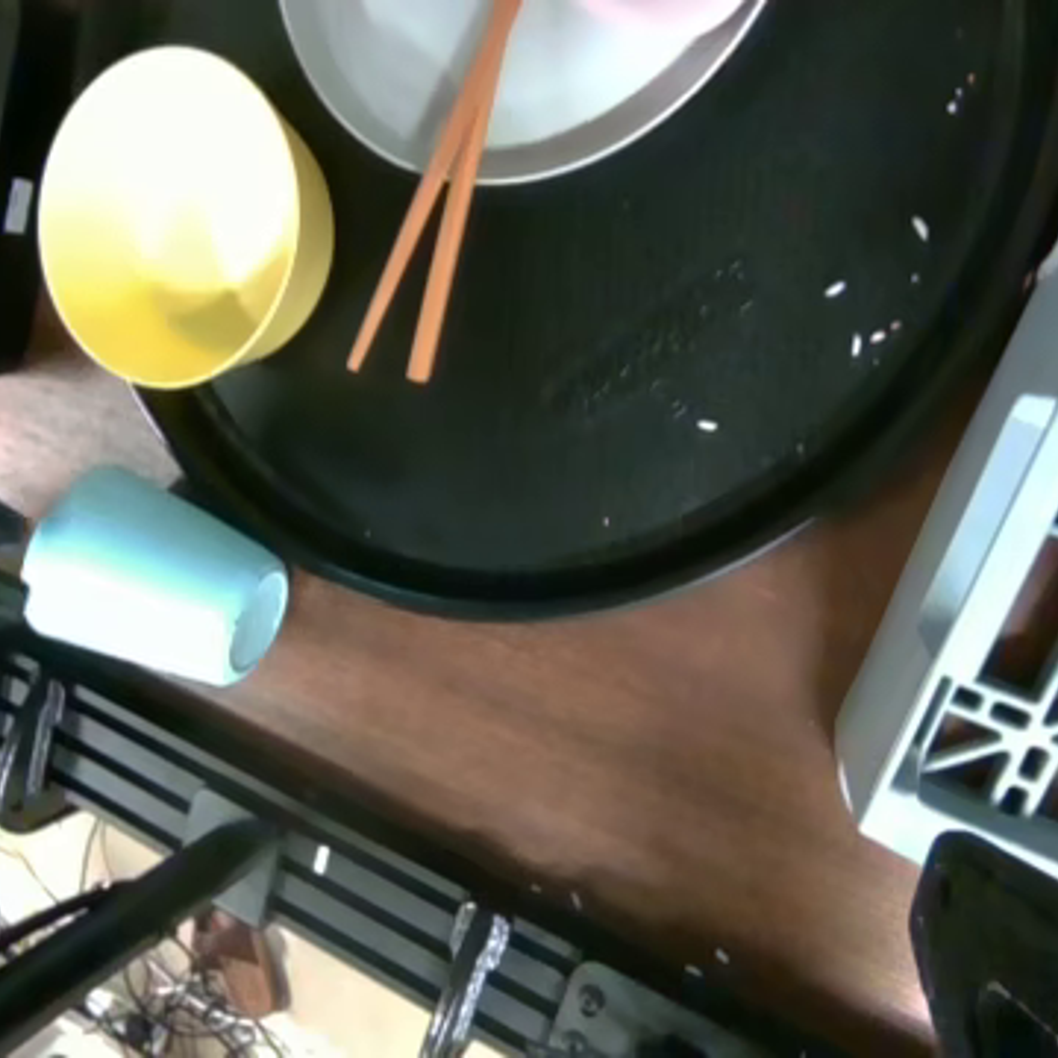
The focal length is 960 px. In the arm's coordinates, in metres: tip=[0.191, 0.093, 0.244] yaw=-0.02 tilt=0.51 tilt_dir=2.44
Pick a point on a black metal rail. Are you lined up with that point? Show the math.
Black metal rail: at (392, 918)
Going straight down, the gripper lands at: (733, 562)
Gap right in the picture ≈ -0.127 m
Gap up in the picture ≈ -0.153 m
Picture right, in the arm's axes = (cos(yaw), sin(yaw)) = (cos(-0.02), sin(-0.02)) = (1.000, -0.020)
Picture up, in the arm's axes = (-sin(yaw), cos(yaw)) = (0.020, 1.000)
Move = gap right * picture right + gap up * picture up = -0.127 * (1.000, -0.020) + (-0.153) * (0.020, 1.000) = (-0.130, -0.150) m
New position = tip + move = (0.191, 0.093) + (-0.130, -0.150) = (0.061, -0.057) m
Distance to move = sqrt((-0.130)^2 + (-0.150)^2) = 0.198 m
Lined up (within 0.02 m)? 0.198 >= 0.02, so no
